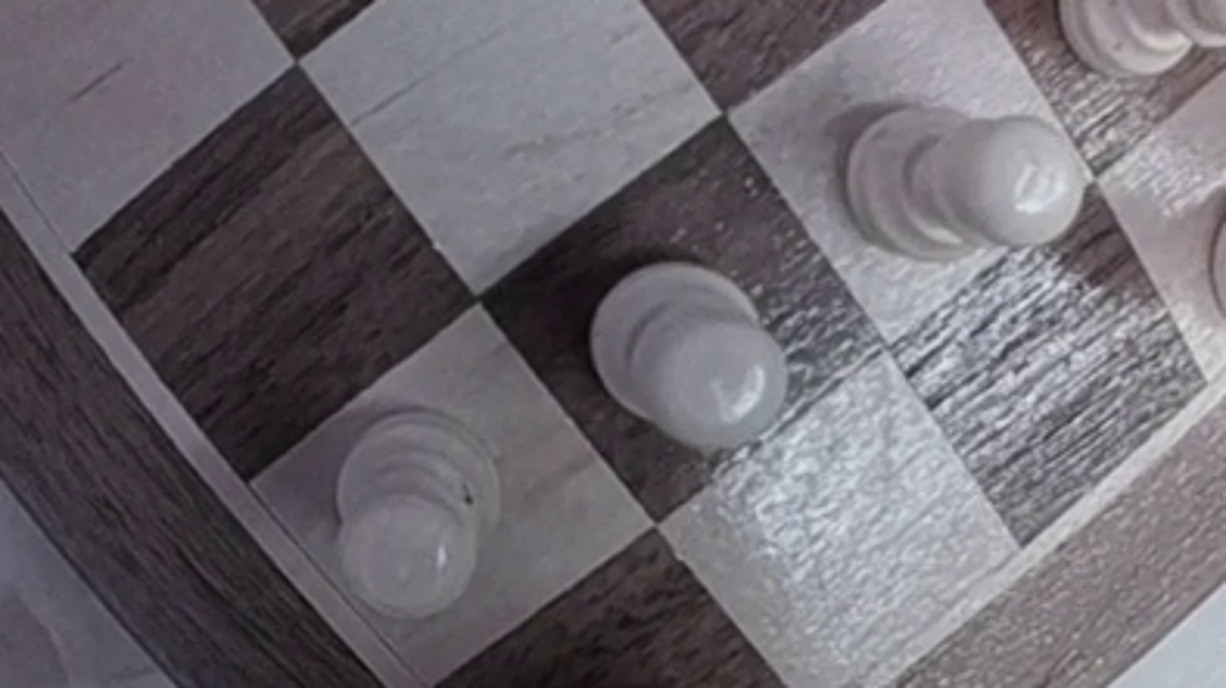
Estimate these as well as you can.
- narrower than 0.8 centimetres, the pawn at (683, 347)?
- no
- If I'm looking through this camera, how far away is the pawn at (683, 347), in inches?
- 4.0 inches
